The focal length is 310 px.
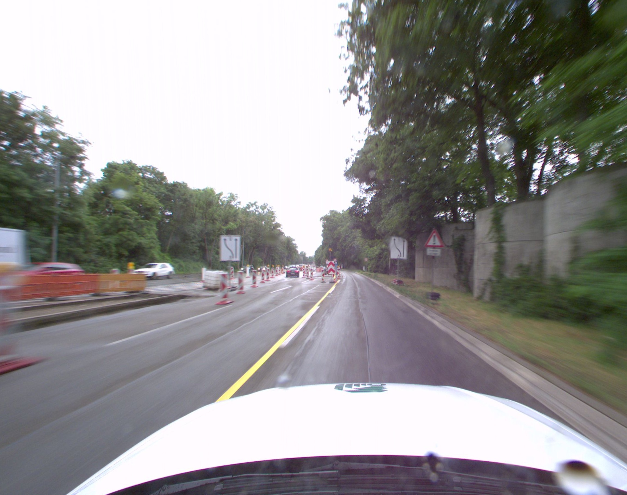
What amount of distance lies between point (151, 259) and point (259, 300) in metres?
31.5

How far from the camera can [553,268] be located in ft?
27.5

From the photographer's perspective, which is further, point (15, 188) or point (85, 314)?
point (15, 188)

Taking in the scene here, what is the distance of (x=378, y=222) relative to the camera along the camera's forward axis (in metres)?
36.2

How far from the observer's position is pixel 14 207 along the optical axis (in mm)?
25689

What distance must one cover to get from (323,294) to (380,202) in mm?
20317

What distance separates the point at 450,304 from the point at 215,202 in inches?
2005

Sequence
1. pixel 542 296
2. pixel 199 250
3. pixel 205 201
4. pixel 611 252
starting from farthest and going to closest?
pixel 199 250
pixel 205 201
pixel 542 296
pixel 611 252

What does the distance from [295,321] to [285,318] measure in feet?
2.72

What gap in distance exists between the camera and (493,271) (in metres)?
11.7

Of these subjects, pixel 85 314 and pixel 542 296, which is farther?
pixel 85 314

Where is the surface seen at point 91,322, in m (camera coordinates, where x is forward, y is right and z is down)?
(10.19, -6.44, 2.21)

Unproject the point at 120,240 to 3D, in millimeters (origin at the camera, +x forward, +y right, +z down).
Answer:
(36430, -19882, -632)

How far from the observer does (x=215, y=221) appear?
59914mm

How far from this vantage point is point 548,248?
8.83m

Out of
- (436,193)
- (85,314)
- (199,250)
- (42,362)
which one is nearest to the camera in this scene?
(42,362)

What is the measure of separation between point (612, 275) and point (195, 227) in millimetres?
52782

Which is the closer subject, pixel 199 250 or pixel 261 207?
pixel 199 250

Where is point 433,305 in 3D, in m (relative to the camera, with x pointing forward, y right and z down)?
(9.85, 3.98, 1.90)

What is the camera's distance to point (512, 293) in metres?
8.21

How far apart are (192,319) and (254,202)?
243 ft

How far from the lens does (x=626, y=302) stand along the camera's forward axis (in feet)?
12.6

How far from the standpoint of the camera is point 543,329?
224 inches
